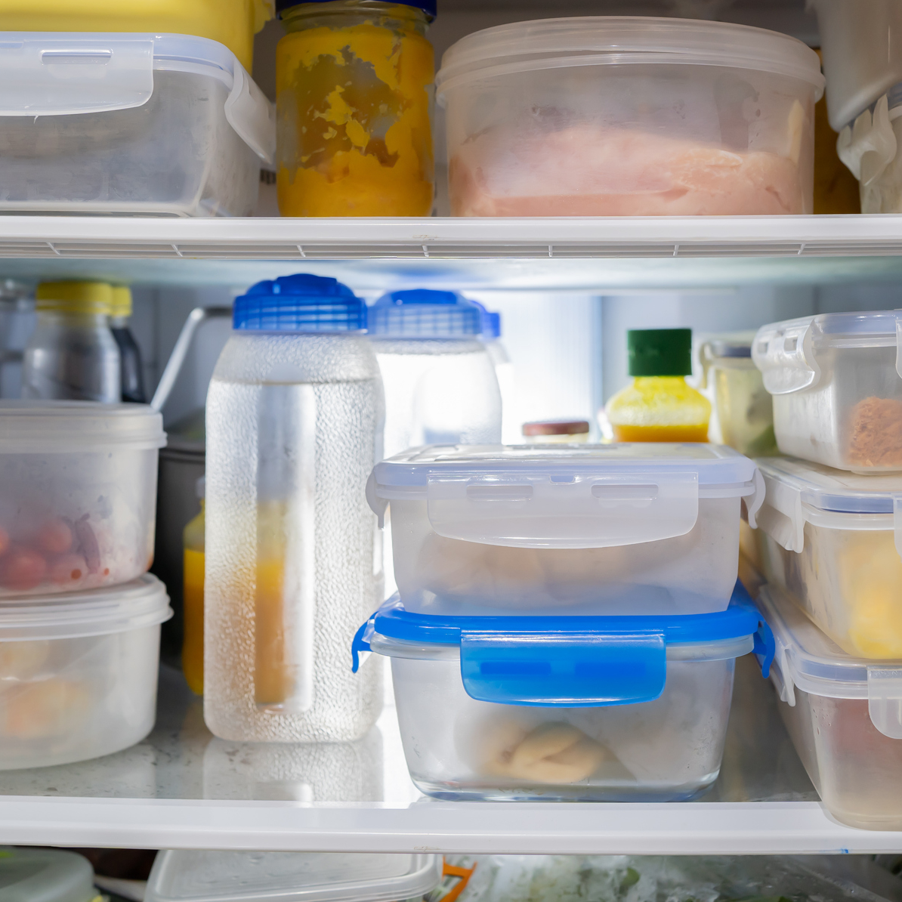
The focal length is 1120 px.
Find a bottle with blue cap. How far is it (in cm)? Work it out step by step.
Location: (290, 515)
Edges: (280, 739), (300, 275)
Apparent size = √((300 - 280)² + (739 - 275)²) = 464 px
Actual size ≈ 23.7 cm
Distance from the camera = focal length · actual size / apparent size = 1120 · 23.7 / 464 = 57.2 cm
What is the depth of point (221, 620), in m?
0.57
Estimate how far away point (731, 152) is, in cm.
51.5
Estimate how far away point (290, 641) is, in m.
0.57
